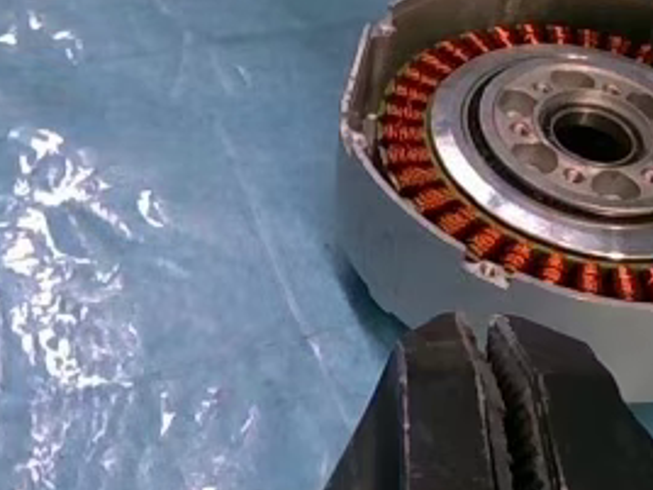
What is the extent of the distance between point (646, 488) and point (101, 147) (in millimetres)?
159

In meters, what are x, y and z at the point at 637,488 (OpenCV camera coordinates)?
(0.022, 0.018, 0.068)

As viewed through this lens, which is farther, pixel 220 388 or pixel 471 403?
pixel 220 388

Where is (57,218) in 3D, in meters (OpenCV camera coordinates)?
(-0.053, -0.005, 0.191)

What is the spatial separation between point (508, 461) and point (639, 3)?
150 millimetres

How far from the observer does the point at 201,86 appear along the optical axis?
0.729ft

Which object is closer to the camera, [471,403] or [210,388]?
[471,403]

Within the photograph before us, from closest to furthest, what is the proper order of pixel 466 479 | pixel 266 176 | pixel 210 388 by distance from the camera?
pixel 466 479 < pixel 210 388 < pixel 266 176

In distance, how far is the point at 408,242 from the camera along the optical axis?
0.154 m

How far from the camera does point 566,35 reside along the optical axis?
0.198m

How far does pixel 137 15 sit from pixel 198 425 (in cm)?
12.0

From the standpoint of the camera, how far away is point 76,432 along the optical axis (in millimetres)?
159

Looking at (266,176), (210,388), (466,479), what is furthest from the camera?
(266,176)

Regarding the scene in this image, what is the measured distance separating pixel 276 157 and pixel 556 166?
65mm

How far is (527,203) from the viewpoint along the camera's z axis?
160mm

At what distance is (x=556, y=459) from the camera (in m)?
0.070

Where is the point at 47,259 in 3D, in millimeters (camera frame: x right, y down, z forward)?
(-52, 3, 183)

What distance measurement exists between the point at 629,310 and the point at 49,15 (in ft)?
0.532

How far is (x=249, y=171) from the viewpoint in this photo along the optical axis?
0.203 metres

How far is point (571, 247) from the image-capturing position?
0.155 metres

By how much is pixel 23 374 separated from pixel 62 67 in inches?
3.40

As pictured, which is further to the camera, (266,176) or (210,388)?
(266,176)

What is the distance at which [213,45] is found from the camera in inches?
9.19
